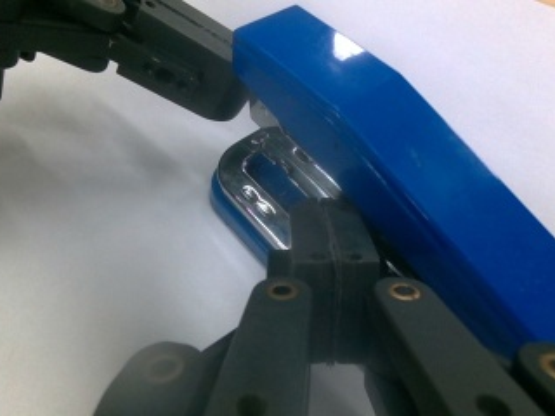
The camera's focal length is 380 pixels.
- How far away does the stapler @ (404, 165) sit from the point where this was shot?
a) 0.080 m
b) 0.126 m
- a
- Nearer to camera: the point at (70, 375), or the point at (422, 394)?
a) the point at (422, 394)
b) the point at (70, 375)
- a
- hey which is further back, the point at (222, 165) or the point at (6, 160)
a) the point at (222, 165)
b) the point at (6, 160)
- b
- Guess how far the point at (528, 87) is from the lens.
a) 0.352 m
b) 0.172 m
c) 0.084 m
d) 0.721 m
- b
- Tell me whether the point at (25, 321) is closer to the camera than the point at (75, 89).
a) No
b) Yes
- b
